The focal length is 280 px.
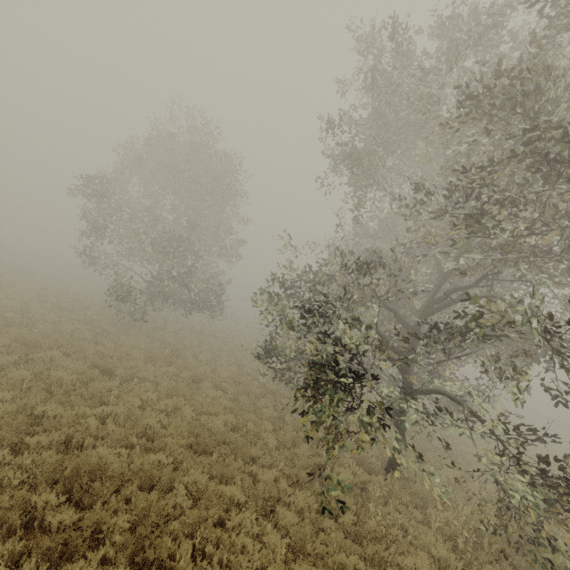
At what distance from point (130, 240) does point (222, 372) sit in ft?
39.5

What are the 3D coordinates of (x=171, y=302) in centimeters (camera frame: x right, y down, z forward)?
(-889, 136, 2231)

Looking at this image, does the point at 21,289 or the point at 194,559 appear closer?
the point at 194,559

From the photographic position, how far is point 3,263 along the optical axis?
100 ft

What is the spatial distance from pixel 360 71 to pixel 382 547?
13.5 meters

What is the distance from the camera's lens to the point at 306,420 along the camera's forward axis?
5.42 m

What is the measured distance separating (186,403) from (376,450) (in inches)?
303

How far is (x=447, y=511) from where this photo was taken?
8812 mm

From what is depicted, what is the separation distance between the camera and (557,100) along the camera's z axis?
4.77 metres

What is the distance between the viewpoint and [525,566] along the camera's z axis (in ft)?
22.6

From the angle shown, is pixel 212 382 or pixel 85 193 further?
pixel 85 193

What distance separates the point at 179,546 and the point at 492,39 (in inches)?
541

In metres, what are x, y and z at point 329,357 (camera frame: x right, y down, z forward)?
(0.98, 1.58, 6.21)

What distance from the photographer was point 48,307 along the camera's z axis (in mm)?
18375

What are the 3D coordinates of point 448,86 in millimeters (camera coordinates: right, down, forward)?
(4310, -5226, 7516)

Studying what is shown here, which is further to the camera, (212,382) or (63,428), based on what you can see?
(212,382)

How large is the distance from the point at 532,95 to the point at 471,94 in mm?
982

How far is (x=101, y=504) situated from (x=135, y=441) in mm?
2324

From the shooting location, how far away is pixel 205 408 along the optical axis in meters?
10.4

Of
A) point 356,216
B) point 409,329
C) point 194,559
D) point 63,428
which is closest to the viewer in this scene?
point 194,559

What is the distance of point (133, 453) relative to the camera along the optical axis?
716 centimetres

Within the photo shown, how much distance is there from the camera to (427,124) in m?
9.73

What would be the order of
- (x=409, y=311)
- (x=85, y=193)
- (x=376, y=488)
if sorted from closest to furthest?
(x=376, y=488) < (x=409, y=311) < (x=85, y=193)
